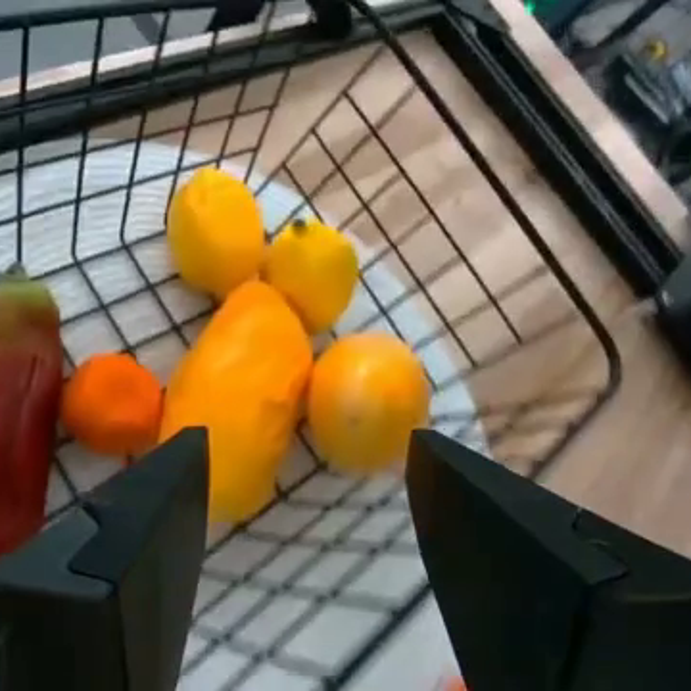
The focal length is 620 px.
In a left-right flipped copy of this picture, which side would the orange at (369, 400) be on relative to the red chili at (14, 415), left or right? Left.
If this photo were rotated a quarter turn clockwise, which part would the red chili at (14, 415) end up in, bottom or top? Top.
